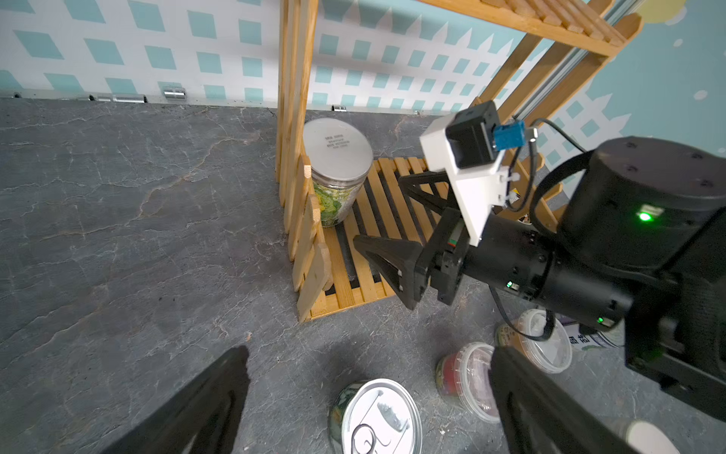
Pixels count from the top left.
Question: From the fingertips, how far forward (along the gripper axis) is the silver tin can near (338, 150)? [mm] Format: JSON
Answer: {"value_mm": 217}

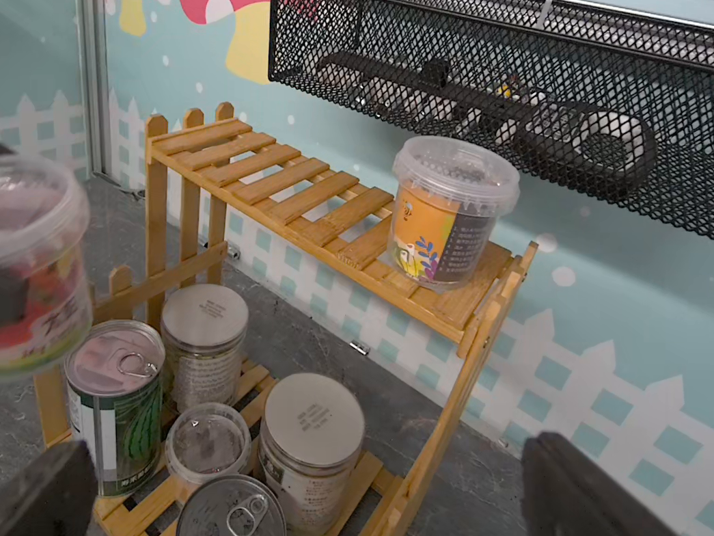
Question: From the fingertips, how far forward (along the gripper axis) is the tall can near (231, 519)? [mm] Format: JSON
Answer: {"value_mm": 135}

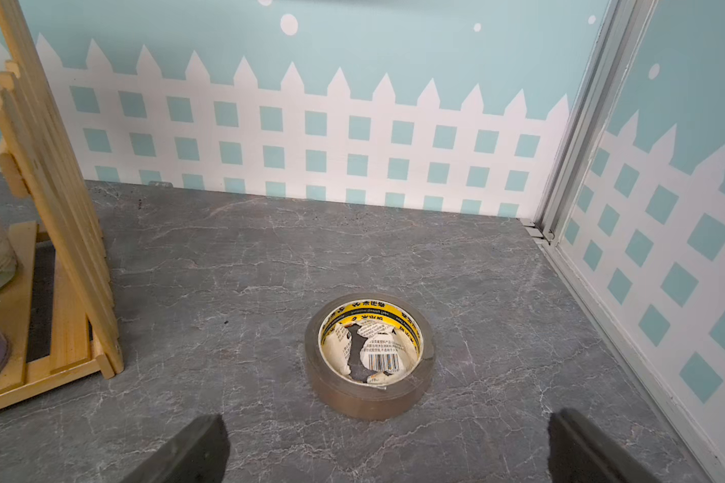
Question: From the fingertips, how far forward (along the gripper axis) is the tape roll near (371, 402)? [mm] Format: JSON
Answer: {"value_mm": 95}

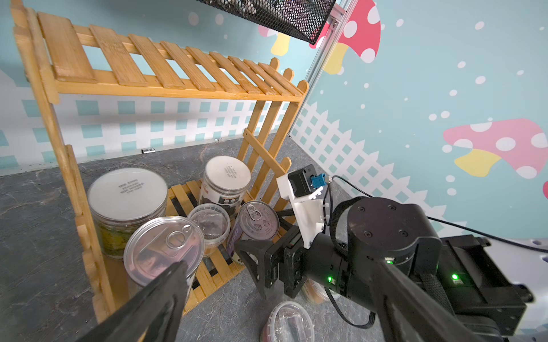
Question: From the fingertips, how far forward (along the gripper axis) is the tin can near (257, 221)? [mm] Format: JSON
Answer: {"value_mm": 188}

